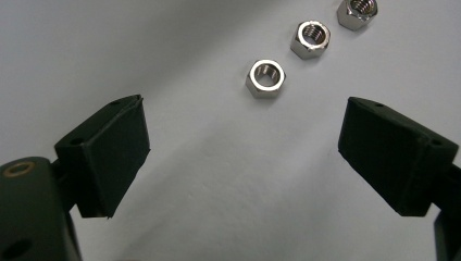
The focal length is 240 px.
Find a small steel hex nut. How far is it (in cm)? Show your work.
Pixel: (266, 67)
Edge pixels: (258, 98), (272, 61)
Size in pixels = sqrt((272 - 258)^2 + (98 - 61)^2) = 40 px
Actual size ≈ 2.4 cm
Depth = focal length * actual size / size in pixels = 240 * 2.4 / 40 = 14.4 cm
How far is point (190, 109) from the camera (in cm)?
14.5
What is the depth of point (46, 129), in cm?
14.0
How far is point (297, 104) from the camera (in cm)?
14.9
